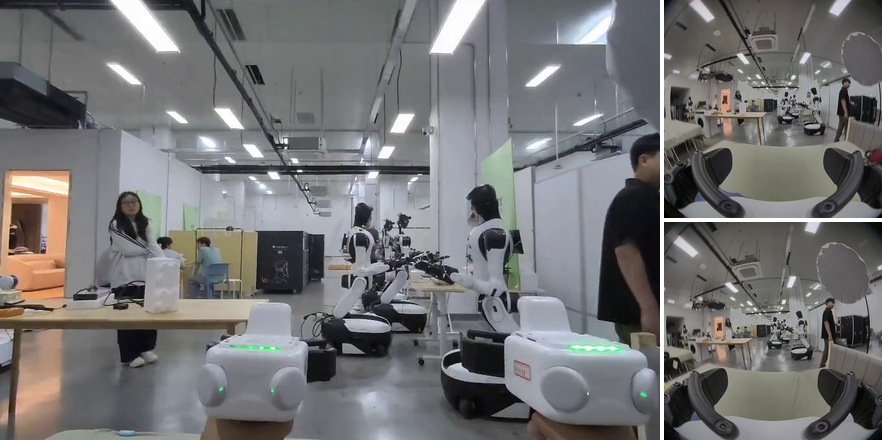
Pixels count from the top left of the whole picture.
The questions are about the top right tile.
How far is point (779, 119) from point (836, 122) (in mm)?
2469

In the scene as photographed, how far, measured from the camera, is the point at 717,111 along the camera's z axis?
2351 millimetres

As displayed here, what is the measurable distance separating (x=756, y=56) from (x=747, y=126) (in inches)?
229.86

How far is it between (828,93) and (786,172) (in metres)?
3.474

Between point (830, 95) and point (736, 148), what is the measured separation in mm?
3564

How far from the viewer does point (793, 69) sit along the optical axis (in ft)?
22.643

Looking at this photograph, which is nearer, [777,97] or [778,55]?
[778,55]

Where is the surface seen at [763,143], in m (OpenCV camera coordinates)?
(-0.263, 0.933, 2.039)

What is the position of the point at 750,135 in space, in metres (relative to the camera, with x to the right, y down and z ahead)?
(-0.787, 0.904, 2.661)

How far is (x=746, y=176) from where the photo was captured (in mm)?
489

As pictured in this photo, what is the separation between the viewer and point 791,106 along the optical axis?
362.4cm

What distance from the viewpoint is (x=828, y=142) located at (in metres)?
1.680

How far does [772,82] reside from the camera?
8.512 meters

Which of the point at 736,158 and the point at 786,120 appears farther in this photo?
the point at 786,120

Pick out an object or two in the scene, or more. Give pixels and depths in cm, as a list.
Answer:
- pale table (774,169): 58.4 cm

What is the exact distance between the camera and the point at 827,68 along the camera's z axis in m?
6.142

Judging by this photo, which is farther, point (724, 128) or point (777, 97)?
point (777, 97)

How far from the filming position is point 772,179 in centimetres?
46.8
